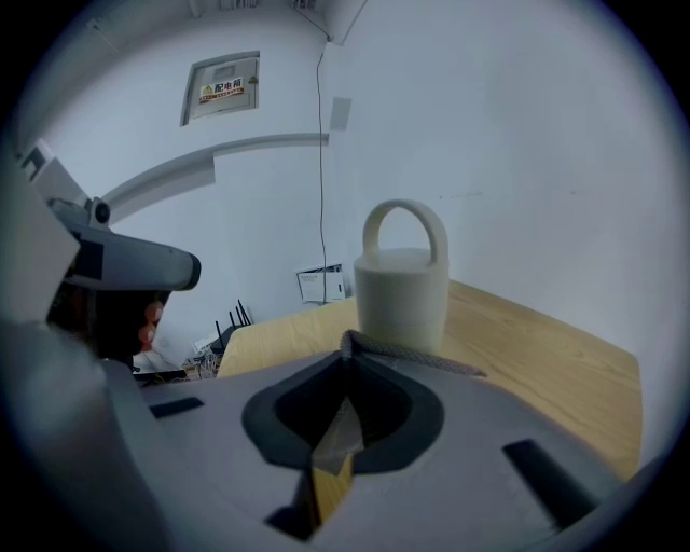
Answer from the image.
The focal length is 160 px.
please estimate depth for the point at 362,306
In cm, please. Roughly 9.4 centimeters.
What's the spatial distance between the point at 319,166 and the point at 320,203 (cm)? The distance is about 21.9 centimeters.
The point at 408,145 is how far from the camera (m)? Close to 0.445 meters.
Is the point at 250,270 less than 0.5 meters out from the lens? nope
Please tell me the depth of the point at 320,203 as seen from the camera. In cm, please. That's 91.0 centimeters.
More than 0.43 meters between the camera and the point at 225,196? yep
